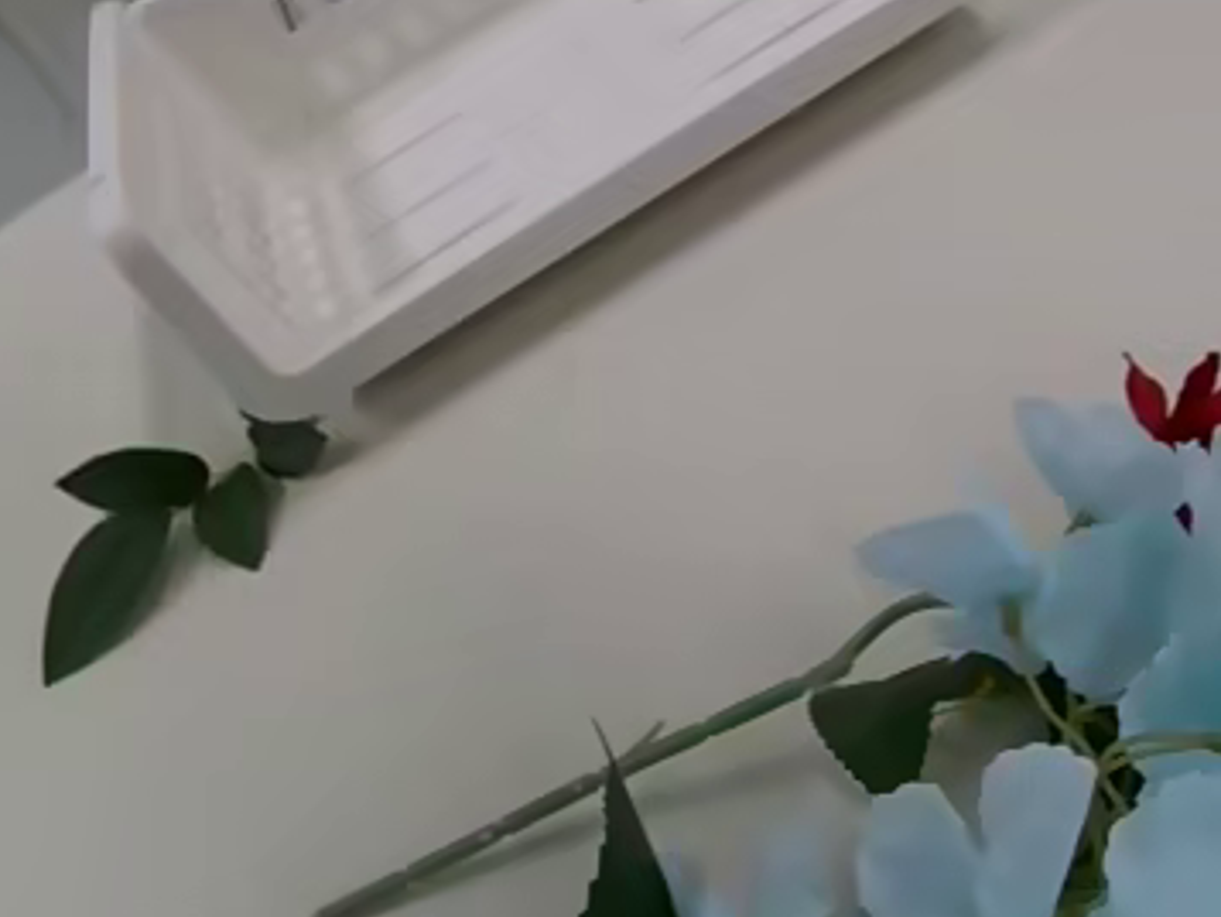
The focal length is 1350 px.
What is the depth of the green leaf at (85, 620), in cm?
49.8
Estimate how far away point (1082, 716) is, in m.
0.26
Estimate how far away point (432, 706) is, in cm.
42.2
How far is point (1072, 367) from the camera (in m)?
0.41
